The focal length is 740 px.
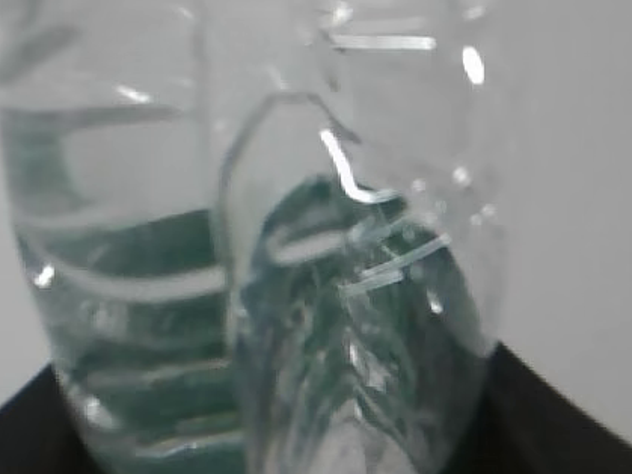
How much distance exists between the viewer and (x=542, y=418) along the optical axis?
0.086 meters

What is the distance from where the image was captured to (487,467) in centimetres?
9.1

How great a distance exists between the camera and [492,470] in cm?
8.9

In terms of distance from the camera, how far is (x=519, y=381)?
0.313 ft

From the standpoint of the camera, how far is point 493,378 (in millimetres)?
96

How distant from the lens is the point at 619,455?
0.080 m

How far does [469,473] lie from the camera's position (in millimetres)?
98

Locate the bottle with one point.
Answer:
(252, 218)

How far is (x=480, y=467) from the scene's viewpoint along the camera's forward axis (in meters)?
0.094
